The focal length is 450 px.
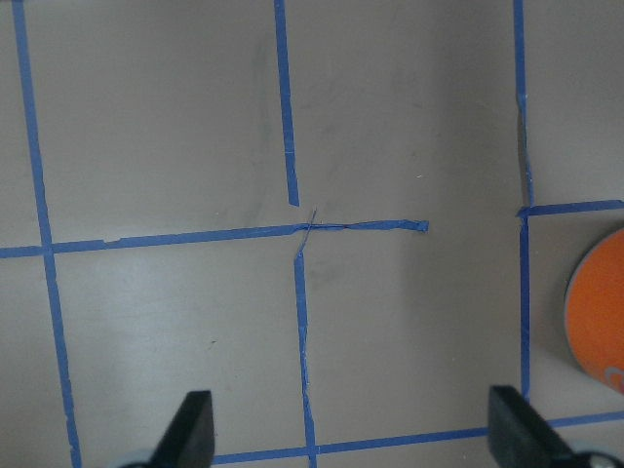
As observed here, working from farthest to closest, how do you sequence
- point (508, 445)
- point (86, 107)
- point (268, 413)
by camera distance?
1. point (268, 413)
2. point (86, 107)
3. point (508, 445)

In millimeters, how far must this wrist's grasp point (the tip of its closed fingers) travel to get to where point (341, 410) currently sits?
352

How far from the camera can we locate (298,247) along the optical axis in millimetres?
460

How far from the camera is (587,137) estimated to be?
0.47 metres

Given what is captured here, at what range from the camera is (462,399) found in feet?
1.62

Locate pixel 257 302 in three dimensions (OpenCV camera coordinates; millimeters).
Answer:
(-62, 74, 464)

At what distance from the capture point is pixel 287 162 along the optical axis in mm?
449

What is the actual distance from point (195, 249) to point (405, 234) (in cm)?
21.4

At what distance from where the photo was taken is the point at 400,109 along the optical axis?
0.45m

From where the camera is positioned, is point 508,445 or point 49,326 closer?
point 508,445

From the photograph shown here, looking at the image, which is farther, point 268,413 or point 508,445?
point 268,413

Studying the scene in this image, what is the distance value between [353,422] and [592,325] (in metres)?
0.26

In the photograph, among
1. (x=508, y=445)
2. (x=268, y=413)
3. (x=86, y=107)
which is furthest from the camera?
(x=268, y=413)

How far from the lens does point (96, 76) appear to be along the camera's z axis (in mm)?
425

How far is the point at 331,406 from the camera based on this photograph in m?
0.48

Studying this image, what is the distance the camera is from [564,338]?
1.617ft

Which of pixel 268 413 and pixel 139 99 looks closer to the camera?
pixel 139 99

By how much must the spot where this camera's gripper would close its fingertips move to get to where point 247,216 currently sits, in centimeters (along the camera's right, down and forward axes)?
(-8.2, -7.4, 29.3)

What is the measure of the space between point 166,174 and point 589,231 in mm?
444

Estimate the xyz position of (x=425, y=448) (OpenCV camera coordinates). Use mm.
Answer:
(119, 240, 497)

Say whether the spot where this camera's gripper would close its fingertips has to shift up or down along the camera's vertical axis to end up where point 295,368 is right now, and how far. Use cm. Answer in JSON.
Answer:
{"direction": "down", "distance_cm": 8.5}

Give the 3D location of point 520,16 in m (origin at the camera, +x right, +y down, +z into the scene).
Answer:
(0.202, -0.215, 0.448)

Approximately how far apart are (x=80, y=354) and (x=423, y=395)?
36.1cm

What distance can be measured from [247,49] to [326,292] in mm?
254

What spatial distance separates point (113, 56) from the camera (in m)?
0.42

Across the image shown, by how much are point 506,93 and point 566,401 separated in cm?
34.5

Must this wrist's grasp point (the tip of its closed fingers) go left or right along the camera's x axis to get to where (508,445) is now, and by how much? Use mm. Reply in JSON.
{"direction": "right", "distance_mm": 45}
